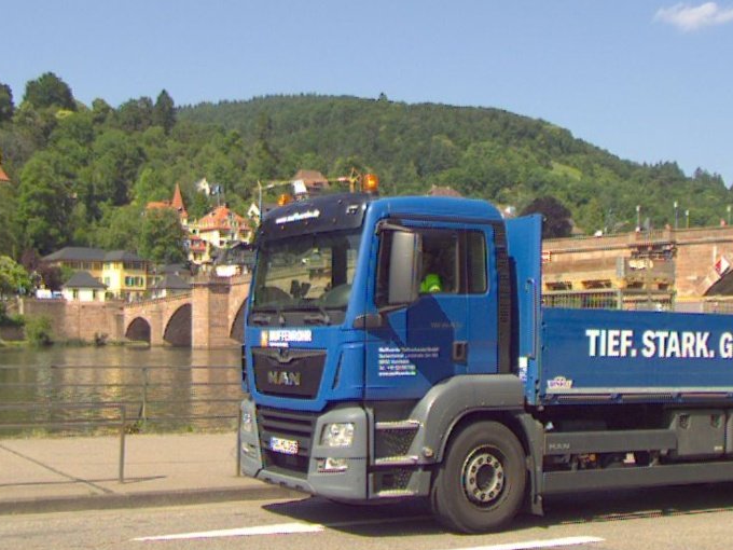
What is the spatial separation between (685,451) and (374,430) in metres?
6.03

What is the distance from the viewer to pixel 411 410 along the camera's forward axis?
9.71m

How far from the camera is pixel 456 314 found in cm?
1006

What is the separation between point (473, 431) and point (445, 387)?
1.62 ft

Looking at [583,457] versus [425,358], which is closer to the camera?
[425,358]

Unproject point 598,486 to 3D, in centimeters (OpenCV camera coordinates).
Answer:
(264, 236, 1251)

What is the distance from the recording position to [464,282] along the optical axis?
10127 millimetres

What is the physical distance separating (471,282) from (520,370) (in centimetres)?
103

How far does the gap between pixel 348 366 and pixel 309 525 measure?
1454mm

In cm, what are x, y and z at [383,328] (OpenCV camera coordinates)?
(14, 46, 962)

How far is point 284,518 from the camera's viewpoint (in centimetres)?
977

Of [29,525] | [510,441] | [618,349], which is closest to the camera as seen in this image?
[29,525]

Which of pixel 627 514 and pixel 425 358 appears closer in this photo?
pixel 425 358

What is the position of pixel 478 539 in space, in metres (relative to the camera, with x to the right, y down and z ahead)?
(0.91, 2.10, 8.79)

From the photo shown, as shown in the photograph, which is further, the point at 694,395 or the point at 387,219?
the point at 694,395

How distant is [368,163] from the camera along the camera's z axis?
9894 mm

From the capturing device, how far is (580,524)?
970cm

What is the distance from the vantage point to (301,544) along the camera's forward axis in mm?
8663

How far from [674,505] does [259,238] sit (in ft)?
16.5

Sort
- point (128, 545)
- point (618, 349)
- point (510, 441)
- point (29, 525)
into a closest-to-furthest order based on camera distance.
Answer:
point (128, 545) < point (29, 525) < point (510, 441) < point (618, 349)

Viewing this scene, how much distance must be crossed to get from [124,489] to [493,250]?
451 cm

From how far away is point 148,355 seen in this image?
1665 centimetres

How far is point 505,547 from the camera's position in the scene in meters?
8.26
